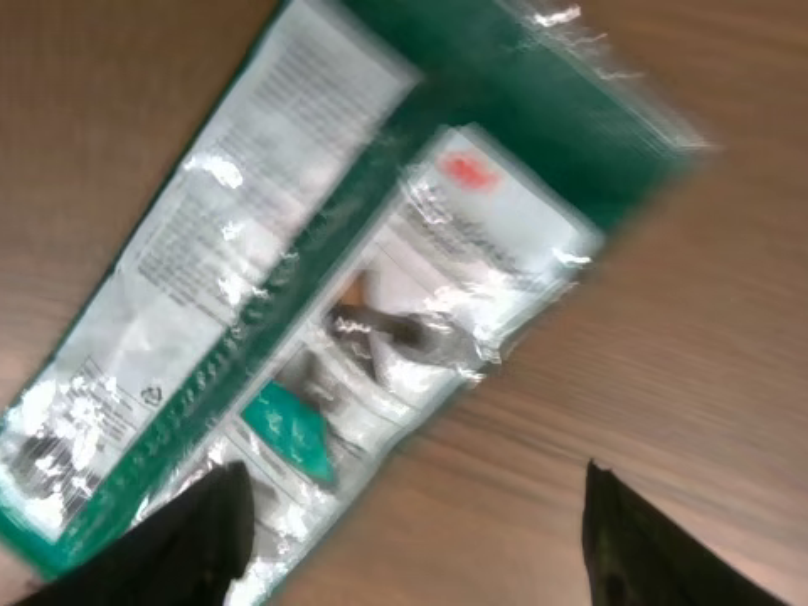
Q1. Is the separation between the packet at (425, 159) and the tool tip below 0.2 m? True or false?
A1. true

